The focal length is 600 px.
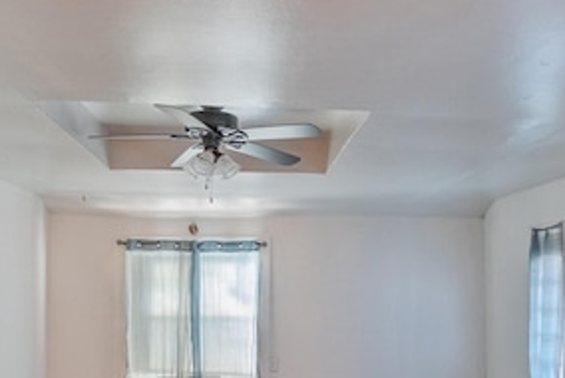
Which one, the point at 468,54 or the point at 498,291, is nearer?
the point at 468,54

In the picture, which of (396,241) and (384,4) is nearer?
(384,4)

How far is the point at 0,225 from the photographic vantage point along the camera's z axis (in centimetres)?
482

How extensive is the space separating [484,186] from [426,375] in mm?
2250

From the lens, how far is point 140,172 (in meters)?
4.21

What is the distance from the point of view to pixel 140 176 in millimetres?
4334

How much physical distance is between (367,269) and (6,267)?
11.2 ft

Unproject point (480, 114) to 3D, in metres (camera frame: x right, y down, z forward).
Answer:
(0.89, -0.32, 2.82)

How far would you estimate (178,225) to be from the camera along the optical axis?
6.17m

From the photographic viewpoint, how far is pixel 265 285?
611 centimetres

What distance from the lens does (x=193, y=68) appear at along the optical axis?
7.30ft

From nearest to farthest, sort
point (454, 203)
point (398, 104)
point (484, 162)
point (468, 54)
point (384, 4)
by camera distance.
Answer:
point (384, 4), point (468, 54), point (398, 104), point (484, 162), point (454, 203)

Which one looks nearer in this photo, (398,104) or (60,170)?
(398,104)

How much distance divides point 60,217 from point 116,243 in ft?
2.06

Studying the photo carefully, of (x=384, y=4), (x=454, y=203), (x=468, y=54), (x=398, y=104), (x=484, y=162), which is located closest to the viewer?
(x=384, y=4)

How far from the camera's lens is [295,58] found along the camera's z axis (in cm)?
213

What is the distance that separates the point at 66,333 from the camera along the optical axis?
235 inches

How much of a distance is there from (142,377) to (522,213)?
12.9ft

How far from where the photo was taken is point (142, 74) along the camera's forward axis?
7.53ft

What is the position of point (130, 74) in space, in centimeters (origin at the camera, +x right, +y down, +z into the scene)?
(-57, -41, 230)

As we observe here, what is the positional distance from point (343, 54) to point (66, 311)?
4876 millimetres

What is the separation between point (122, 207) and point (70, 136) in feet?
8.27

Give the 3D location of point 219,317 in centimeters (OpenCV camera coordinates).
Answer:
(-64, 132, 600)
